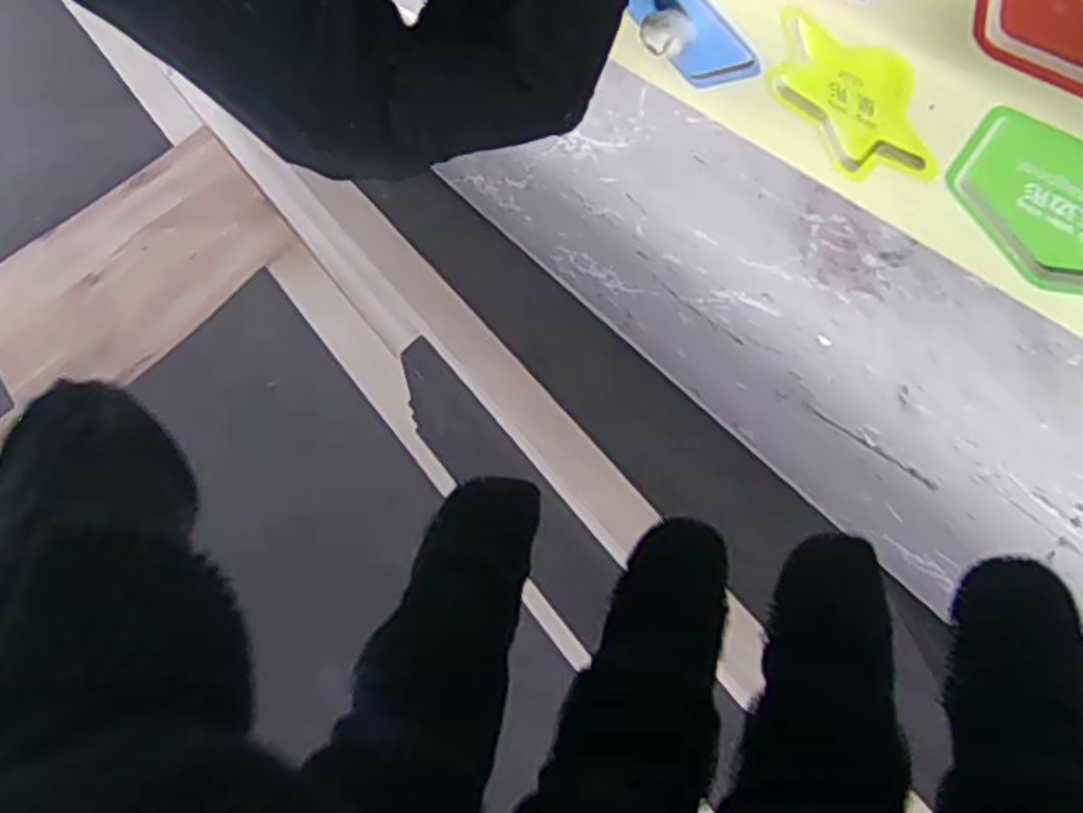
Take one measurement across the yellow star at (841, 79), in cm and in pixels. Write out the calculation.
True size ≈ 5.2 cm
Endpoints: (783, 14), (930, 180)
Size in the image = √((930 − 783)² + (180 − 14)²) = 222 px
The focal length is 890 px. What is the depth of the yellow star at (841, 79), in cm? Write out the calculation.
Distance = focal length × true size / size in the image = 890 × 5.2 / 222 = 20.8 cm
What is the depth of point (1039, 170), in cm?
17.8
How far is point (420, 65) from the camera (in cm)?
20.0
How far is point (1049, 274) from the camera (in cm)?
19.9
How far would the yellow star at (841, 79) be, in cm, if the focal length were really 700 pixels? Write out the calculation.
Distance = focal length × true size / size in the image = 700 × 5.2 / 222 = 16.4 cm
